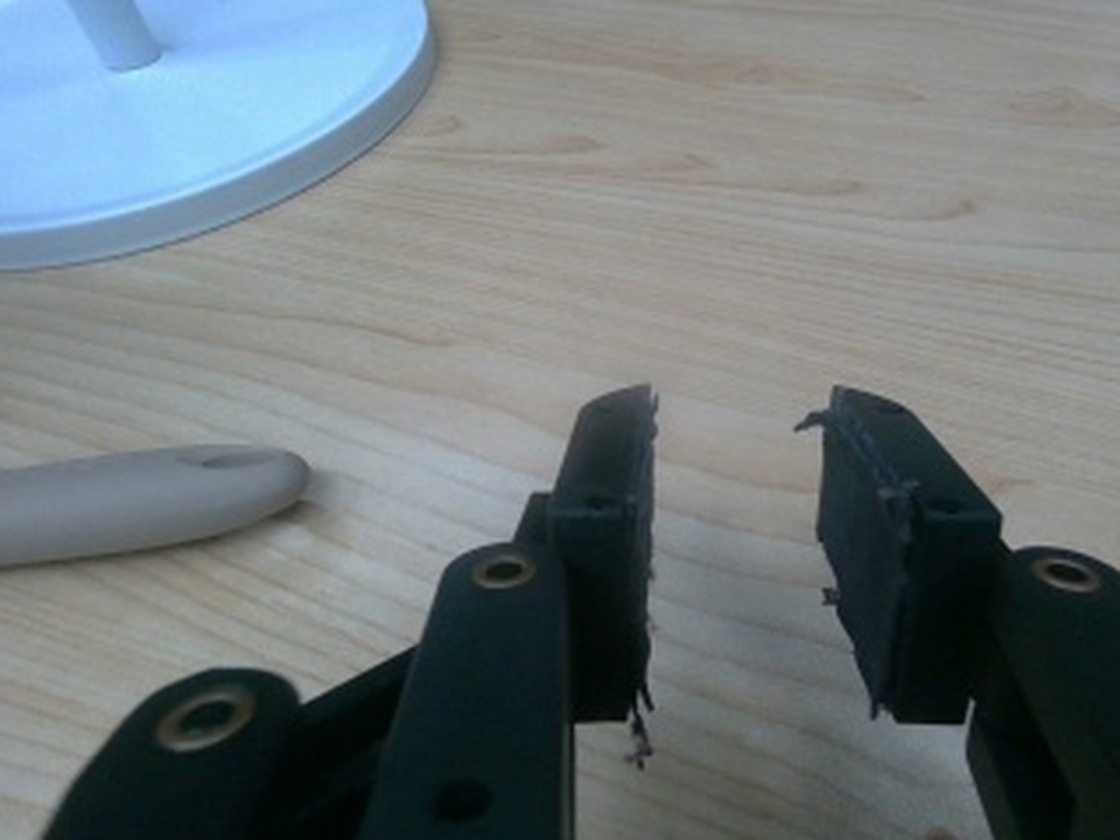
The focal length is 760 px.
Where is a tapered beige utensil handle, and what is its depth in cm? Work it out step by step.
Position in the image: (162, 498)
Opposite edges: (109, 455), (121, 552)
Span in the image = √((121 − 109)² + (552 − 455)²) = 98 px
Actual span ≈ 1.9 cm
Depth = focal length × actual span ÷ span in the image = 760 × 1.9 ÷ 98 = 14.7 cm
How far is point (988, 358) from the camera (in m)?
0.181
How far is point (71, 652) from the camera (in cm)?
14.2
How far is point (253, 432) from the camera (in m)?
0.174
